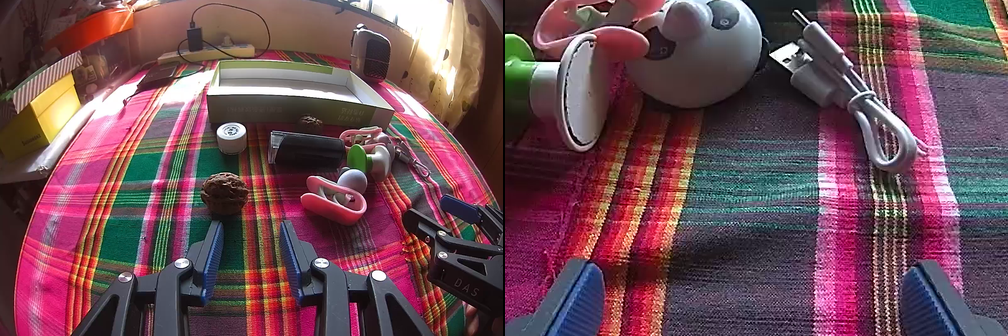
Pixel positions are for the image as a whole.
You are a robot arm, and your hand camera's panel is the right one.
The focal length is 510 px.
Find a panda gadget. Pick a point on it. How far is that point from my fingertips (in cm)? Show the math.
Where the fingertips would meet: at (752, 279), depth ≈ 12.9 cm
Panda gadget: at (700, 48), depth ≈ 15.7 cm
Ahead = object depth - fingertip depth = 15.7 - 12.9 = 2.8 cm
Right of the fingertips ≈ -1.6 cm
Down from the fingertips ≈ -6.5 cm
Total distance = sqrt(ahead^2 + right^2 + down^2) = sqrt(2.8^2 + (-1.6)^2 + (-6.5)^2) = 7.3 cm
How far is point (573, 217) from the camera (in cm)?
13.5
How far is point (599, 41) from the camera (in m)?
0.145
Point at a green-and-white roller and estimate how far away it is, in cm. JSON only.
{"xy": [542, 89], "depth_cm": 13.4}
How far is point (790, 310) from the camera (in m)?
0.119
